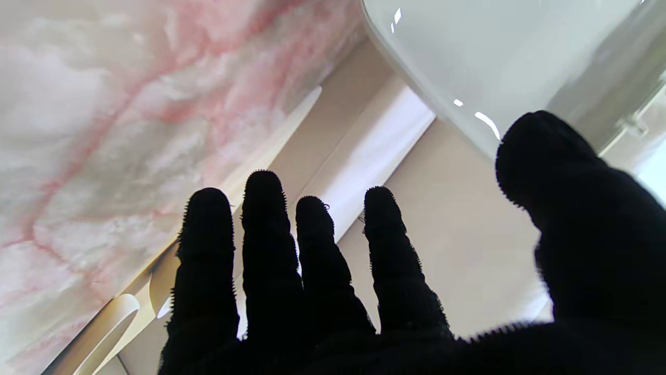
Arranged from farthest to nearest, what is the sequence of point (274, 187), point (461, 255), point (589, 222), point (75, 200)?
1. point (461, 255)
2. point (75, 200)
3. point (274, 187)
4. point (589, 222)

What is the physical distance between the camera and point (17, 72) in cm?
14.9

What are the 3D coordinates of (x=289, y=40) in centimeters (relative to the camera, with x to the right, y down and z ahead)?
(-4.6, -15.0, 29.1)

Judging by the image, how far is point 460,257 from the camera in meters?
0.346

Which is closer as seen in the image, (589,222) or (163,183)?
(589,222)

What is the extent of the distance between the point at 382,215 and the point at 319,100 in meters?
0.318

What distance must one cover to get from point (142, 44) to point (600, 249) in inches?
9.72

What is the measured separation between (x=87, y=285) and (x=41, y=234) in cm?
13.8

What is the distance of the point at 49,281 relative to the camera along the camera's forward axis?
0.286 metres

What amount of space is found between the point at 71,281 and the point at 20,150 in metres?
0.205

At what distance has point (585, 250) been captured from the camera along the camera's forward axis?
54 mm

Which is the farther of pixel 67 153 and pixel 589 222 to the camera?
pixel 67 153

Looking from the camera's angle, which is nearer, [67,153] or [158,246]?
[67,153]

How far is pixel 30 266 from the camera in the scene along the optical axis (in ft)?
0.831

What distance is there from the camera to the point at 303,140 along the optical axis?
1.270ft

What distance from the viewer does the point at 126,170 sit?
0.256 metres

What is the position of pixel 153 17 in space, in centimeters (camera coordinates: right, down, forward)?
(-11.6, -10.8, 18.0)

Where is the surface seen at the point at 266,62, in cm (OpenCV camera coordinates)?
(-7.0, -12.7, 28.9)

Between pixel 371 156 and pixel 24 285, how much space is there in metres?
0.386

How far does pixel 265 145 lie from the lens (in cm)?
39.9

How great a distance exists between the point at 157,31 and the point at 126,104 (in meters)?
0.061

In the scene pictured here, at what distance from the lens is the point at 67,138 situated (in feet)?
0.644

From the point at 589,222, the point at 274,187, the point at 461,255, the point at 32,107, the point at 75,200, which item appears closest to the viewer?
the point at 589,222
